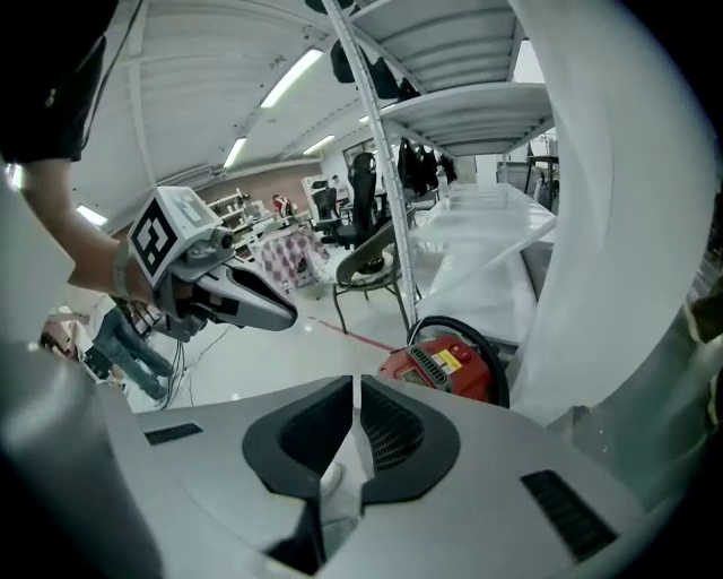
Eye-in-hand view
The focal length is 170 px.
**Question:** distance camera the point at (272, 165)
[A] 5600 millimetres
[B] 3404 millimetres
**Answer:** [B]

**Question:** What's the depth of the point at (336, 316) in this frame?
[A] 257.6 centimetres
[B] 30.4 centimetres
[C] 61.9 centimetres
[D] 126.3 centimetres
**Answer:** [D]

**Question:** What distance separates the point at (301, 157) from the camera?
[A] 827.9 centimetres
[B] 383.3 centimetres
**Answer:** [B]

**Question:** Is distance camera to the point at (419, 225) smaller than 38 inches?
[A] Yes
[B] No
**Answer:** [A]

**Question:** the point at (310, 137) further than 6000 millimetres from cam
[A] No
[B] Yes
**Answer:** [A]

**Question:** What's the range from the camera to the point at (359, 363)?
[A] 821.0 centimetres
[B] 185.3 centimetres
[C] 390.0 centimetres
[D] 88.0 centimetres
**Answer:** [D]

